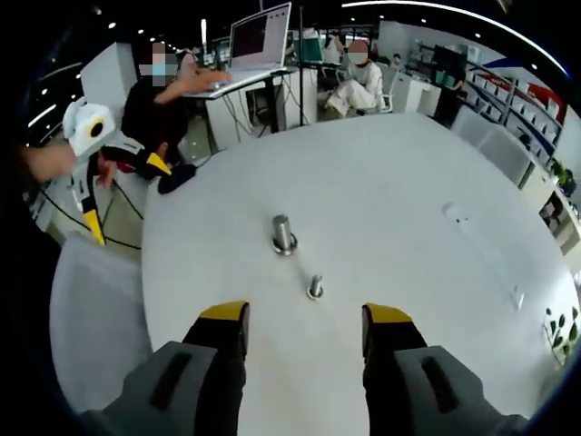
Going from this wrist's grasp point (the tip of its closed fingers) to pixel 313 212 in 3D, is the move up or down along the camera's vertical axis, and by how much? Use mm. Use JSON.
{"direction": "up", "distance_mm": 79}

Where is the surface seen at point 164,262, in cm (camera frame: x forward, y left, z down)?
(27.1, 23.0, 6.9)

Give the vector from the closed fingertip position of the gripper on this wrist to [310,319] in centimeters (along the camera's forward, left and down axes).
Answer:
(9.3, -1.1, 6.0)

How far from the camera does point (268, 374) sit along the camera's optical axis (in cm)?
17.3

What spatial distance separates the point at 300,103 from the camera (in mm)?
1722

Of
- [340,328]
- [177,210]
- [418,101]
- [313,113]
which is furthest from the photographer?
[418,101]

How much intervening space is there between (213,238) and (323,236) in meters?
0.181

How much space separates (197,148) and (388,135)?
227.1cm

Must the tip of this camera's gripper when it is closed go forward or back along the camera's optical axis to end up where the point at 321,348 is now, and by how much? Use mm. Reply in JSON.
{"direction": "forward", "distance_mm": 68}

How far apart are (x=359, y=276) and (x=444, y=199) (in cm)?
29.2

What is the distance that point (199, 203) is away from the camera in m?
0.353

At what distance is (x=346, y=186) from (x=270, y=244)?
18.8cm

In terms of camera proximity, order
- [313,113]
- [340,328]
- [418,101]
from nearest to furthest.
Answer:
[340,328], [313,113], [418,101]

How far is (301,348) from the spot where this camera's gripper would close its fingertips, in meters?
0.113

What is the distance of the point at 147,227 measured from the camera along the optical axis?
1.052 ft

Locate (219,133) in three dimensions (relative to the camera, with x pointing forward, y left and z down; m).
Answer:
(1.707, 0.803, -0.911)

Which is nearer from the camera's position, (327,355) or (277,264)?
(327,355)

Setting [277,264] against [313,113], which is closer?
[277,264]

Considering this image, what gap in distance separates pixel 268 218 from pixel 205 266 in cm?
13.1

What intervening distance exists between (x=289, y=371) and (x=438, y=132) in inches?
36.81

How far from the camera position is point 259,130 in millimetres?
2143

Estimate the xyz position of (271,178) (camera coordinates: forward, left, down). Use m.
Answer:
(0.389, 0.053, -0.090)

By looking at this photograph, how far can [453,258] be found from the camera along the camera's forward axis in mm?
252

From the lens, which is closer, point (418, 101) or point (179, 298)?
point (179, 298)

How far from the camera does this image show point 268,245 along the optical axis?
28.9cm

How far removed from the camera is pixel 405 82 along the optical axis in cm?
214.1

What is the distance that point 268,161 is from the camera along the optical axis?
1.413ft
